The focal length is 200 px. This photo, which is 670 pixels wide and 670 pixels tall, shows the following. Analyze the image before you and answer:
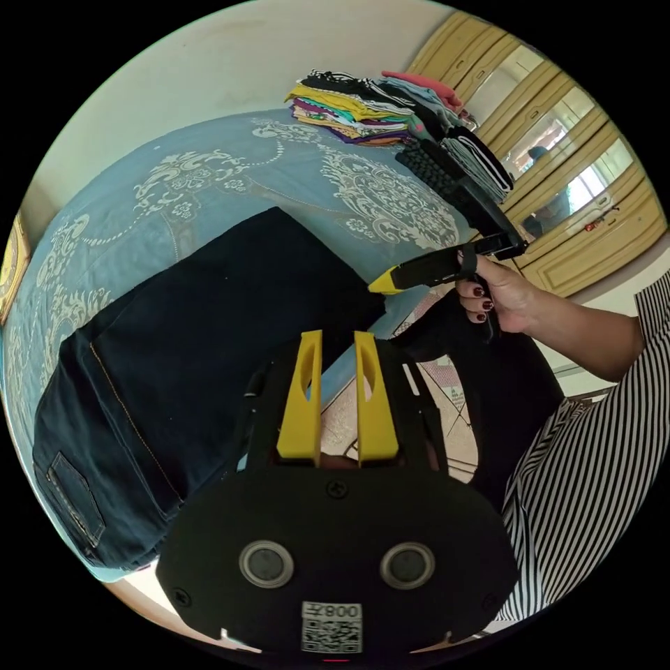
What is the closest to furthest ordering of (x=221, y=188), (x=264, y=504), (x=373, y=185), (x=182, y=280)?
(x=264, y=504)
(x=182, y=280)
(x=221, y=188)
(x=373, y=185)

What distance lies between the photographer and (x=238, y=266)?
11.88 inches

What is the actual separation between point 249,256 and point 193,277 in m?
0.11

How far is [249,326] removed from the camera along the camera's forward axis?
28.1cm

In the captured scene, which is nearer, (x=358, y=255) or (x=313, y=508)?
(x=313, y=508)

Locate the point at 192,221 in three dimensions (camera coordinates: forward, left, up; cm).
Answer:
(33.2, 34.2, 28.4)

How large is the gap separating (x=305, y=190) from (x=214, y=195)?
0.825 feet

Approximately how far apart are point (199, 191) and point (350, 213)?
43.1 centimetres

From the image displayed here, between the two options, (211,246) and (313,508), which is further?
(211,246)

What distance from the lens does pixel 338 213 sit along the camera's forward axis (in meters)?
0.47

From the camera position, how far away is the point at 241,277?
0.30 m

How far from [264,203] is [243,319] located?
1.116 ft

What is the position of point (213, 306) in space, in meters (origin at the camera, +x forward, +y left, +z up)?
(0.271, 0.197, 0.058)

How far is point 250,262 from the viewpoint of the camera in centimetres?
31.1

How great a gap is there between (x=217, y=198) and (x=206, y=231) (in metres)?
0.13

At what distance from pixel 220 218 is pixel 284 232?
7.24 inches

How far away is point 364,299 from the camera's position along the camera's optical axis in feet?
1.16

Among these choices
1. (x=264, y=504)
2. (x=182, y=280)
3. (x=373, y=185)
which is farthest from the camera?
(x=373, y=185)

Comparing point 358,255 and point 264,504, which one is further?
point 358,255

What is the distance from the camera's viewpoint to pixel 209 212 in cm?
35.1

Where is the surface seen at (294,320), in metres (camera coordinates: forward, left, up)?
(0.305, 0.068, 0.035)

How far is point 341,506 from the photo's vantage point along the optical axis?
0.04 metres

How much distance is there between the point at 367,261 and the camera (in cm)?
45.1
